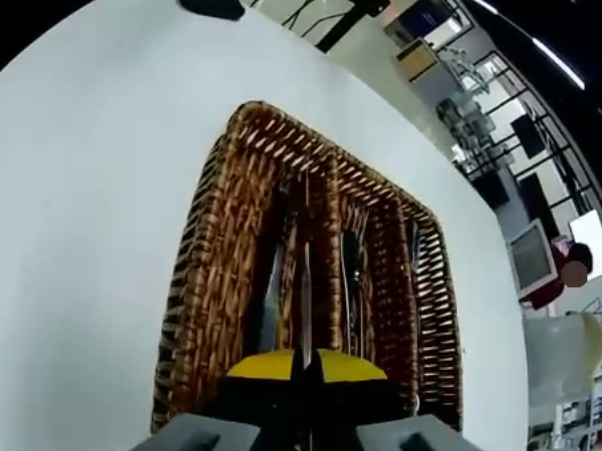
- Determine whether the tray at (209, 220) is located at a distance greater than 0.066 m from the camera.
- yep
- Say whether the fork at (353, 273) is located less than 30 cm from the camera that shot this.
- yep
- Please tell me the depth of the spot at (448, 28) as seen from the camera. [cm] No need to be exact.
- Estimated at 420 cm.
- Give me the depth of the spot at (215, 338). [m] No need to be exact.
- Close to 0.16 m.
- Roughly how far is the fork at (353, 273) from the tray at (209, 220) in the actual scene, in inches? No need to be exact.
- Approximately 6 in.
